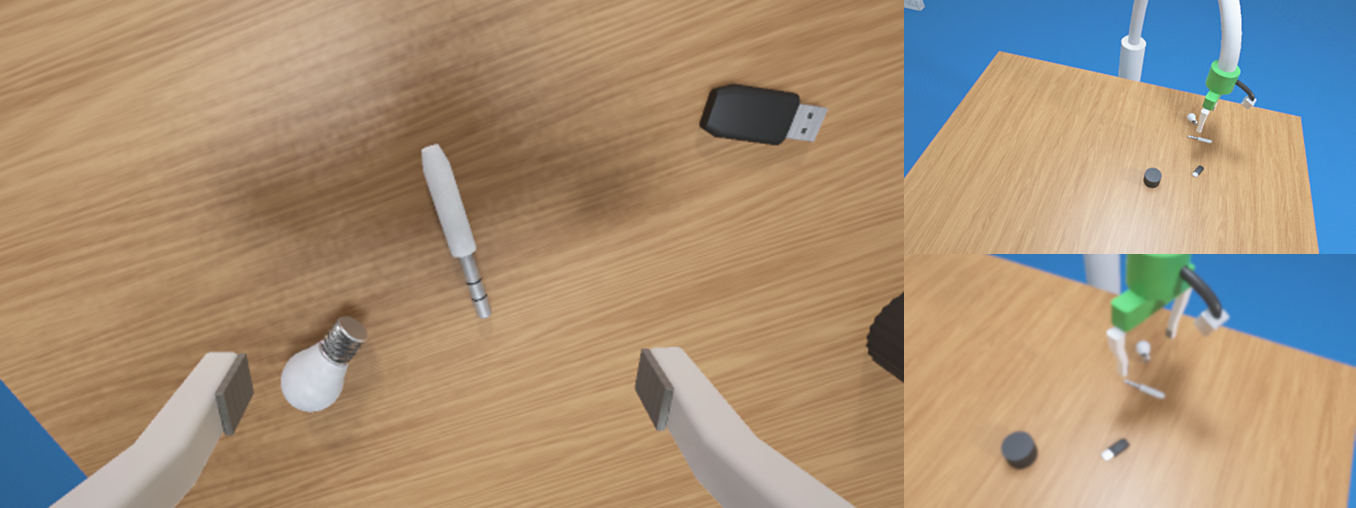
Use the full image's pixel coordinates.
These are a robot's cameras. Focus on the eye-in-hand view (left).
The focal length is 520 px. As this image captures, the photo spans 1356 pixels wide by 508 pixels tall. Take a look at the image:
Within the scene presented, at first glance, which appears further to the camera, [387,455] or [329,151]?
[387,455]

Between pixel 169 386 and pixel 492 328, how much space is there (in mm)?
139

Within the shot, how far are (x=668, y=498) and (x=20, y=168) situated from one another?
316mm

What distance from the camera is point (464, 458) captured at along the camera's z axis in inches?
9.65

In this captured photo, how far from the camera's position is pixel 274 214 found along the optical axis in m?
0.188

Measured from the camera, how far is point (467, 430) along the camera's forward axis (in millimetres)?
238

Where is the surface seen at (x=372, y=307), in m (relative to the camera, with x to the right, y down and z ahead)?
(-0.032, 0.022, 0.208)

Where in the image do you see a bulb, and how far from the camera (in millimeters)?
[321,367], 194 millimeters

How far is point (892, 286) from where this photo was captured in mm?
225

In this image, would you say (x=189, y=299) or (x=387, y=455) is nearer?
(x=189, y=299)

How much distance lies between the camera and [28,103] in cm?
16.6

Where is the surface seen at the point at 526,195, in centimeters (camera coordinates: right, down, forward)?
(2.8, -2.2, 19.4)

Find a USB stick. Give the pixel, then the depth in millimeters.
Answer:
[759,114], 182 millimeters

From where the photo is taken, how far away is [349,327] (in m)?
0.195

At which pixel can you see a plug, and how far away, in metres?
(455, 224), 0.186 metres

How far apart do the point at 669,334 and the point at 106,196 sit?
0.228m

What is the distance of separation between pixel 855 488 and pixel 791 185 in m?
0.187

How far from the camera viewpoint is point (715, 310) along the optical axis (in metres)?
0.222

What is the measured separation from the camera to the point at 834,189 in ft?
0.669

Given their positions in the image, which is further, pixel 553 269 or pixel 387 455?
pixel 387 455
